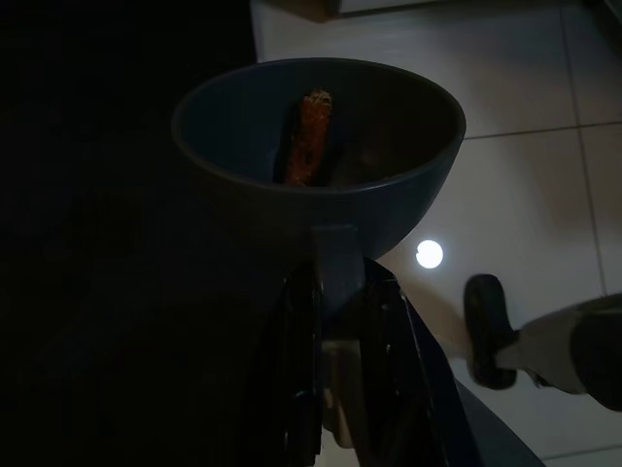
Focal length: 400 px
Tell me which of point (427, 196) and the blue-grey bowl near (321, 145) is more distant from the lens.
the blue-grey bowl near (321, 145)

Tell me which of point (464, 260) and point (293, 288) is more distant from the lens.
point (464, 260)

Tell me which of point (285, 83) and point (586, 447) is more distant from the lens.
point (586, 447)

